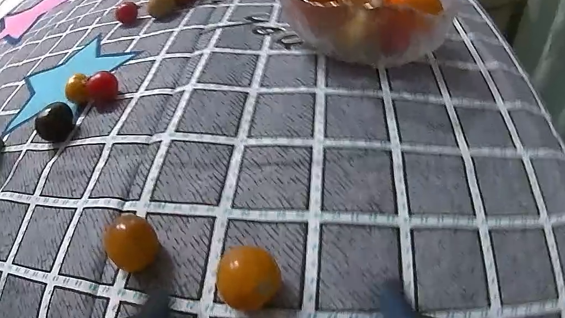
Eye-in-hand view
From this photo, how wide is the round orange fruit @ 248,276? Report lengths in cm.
It's about 2.2 centimetres across.
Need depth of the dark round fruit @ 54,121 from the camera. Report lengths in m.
Maybe 0.176 metres.
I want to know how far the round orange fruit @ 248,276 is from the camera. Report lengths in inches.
The round orange fruit @ 248,276 sits about 4.4 inches away.
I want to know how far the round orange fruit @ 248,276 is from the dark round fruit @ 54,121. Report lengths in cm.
Just about 16.1 centimetres.
